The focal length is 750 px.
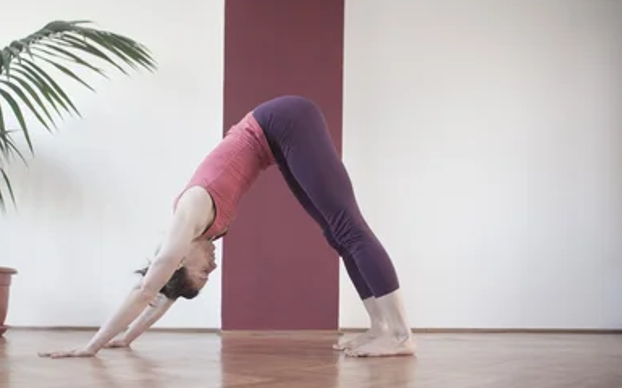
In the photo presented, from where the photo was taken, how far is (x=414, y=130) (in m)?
4.97

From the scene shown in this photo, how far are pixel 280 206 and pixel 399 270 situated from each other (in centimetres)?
99

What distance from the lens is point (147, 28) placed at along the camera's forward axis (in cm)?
485

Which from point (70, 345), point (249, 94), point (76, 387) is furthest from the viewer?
point (249, 94)

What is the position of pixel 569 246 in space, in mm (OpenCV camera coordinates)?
(1687, 343, 5035)

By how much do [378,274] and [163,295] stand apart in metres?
0.76

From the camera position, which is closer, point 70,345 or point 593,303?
point 70,345

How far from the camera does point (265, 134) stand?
8.44 ft

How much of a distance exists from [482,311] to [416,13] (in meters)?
2.00

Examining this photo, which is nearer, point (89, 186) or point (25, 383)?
point (25, 383)

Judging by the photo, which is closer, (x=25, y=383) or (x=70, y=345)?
(x=25, y=383)

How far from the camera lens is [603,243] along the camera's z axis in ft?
16.6

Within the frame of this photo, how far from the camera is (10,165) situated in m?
4.73

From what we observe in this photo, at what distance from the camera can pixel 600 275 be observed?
5045 millimetres

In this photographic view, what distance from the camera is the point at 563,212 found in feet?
16.5

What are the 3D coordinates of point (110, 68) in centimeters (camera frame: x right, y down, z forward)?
(-131, -82, 483)

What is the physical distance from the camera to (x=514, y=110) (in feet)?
16.6

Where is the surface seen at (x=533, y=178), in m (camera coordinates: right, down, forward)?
(1.46, -0.10, 5.03)

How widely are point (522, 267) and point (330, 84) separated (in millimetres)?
1762

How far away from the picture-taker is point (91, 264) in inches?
187

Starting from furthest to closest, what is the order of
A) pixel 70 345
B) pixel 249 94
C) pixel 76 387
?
pixel 249 94
pixel 70 345
pixel 76 387

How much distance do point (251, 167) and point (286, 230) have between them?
1.87 meters

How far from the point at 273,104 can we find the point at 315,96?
189cm
